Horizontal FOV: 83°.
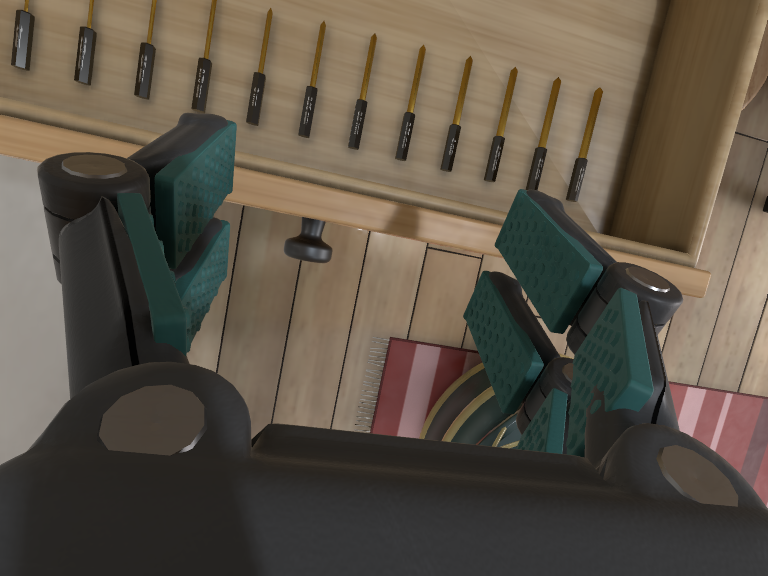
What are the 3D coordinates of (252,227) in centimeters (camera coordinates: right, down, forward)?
(-28.5, -13.1, 93.6)

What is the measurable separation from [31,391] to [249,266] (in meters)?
0.448

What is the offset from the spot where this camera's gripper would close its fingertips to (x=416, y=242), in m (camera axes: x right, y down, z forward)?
(0.080, -0.094, 0.872)

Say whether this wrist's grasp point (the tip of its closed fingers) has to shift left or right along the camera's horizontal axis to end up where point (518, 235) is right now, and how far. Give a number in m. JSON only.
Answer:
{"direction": "right", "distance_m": 0.044}

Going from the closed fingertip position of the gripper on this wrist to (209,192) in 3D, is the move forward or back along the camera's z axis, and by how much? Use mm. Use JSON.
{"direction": "back", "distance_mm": 28}

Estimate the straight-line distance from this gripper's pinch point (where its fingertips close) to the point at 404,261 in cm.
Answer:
87.7

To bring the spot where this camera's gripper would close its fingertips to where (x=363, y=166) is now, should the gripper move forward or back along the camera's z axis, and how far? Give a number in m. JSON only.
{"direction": "forward", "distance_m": 0.158}

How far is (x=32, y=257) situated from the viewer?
532 mm

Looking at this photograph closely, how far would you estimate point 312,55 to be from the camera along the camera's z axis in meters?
0.271

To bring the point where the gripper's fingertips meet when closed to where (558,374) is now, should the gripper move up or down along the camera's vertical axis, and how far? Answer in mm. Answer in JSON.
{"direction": "down", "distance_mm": 33}

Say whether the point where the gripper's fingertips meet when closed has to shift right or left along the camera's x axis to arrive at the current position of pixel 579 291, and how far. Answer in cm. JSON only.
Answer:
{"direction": "right", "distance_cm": 4.9}

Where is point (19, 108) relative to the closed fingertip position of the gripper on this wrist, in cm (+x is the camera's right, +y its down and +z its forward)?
(-15.2, -6.6, 5.8)

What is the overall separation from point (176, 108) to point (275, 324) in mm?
747

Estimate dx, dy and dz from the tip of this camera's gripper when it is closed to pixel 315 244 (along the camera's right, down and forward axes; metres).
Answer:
(-0.034, -0.013, 0.113)

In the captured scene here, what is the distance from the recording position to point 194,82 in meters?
0.263

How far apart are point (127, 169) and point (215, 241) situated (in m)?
0.047

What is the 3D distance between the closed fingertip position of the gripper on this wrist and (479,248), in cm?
10.7

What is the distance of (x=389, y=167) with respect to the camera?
0.949ft

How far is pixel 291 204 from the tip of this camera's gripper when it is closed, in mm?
88

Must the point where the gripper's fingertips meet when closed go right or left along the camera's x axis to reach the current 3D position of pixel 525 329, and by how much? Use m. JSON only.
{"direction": "right", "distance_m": 0.045}
